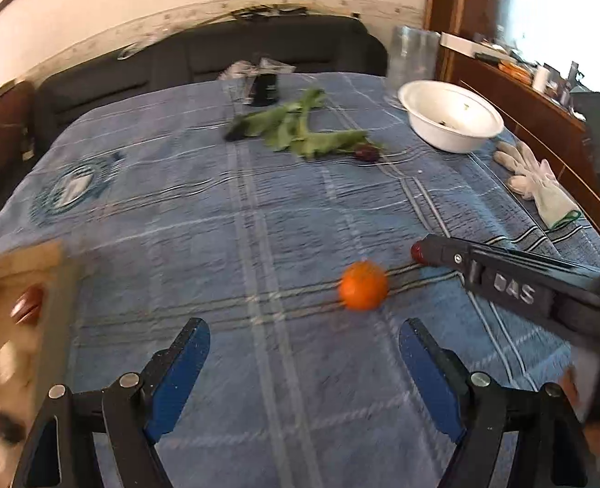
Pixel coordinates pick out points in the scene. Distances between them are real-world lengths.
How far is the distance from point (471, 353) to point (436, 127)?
0.826 ft

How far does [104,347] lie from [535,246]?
1.230 ft

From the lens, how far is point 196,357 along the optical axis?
0.096m

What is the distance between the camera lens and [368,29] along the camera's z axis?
1095 mm

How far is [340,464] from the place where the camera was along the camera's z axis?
11.2 cm

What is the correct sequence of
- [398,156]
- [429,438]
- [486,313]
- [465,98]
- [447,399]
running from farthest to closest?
1. [465,98]
2. [398,156]
3. [486,313]
4. [429,438]
5. [447,399]

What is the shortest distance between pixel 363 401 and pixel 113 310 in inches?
7.06

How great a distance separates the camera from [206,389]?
0.140 meters

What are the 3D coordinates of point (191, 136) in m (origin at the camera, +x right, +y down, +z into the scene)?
(-0.144, -0.143, 0.337)

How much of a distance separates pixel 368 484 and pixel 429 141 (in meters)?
0.359

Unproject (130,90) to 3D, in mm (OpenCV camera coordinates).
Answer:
(-763, -685, 960)

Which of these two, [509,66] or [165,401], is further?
[509,66]

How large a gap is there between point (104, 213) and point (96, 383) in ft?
0.581

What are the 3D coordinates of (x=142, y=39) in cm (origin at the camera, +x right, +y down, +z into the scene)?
(-72.0, -92.6, 88.1)

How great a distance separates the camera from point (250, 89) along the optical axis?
0.379 meters

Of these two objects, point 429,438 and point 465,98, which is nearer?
point 429,438

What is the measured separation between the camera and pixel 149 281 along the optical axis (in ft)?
0.618

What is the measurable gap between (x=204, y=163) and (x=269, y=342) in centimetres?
21.4

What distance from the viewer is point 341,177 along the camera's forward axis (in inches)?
10.38

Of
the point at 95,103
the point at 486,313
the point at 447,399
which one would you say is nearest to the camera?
the point at 447,399

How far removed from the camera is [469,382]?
0.066m

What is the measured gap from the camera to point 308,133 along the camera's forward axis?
32.7 cm

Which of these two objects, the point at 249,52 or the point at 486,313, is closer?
the point at 486,313
